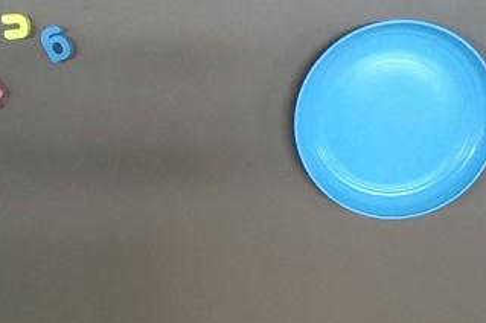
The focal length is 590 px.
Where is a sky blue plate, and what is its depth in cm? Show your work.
Location: (398, 111)
Edge pixels: (397, 20), (397, 218)
Size in the image = 218 - 20 = 198 px
Physical size: about 19.5 cm
Depth = focal length * physical size / size in the image = 590 * 19.5 / 198 = 58.1 cm
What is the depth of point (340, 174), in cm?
59.5
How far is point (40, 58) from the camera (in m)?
0.576
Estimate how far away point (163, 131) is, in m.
0.596
